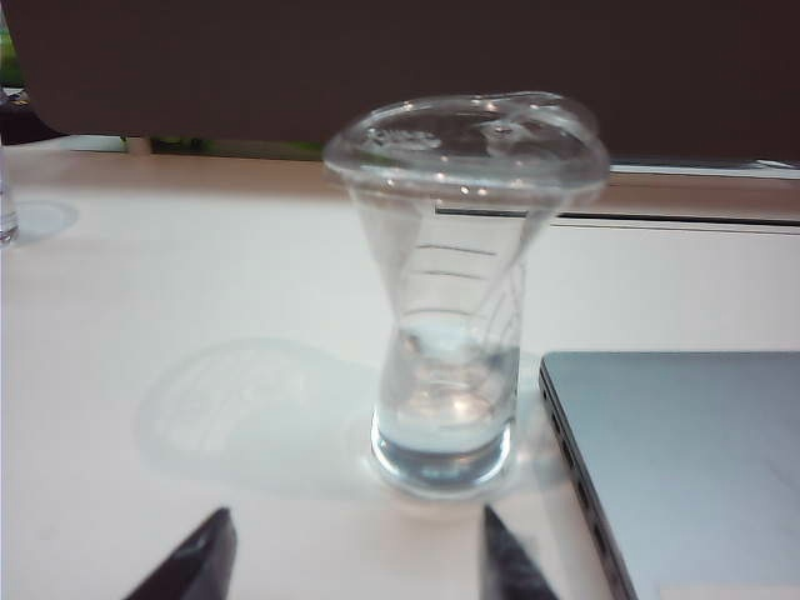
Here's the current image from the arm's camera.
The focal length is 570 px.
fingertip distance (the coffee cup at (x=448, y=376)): 13 cm
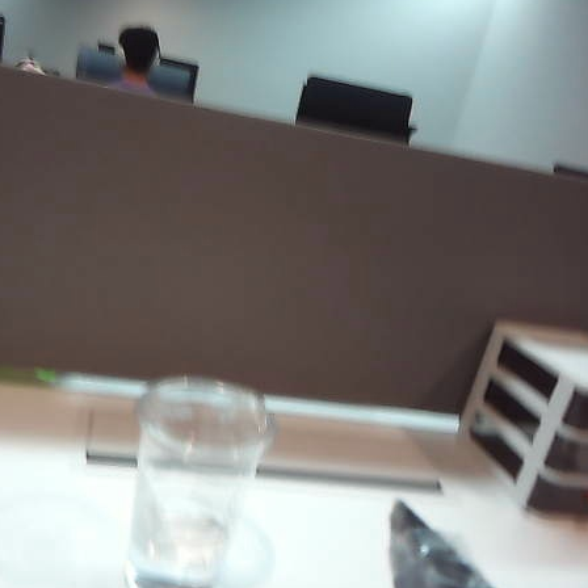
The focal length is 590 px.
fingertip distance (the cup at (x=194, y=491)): 30 cm
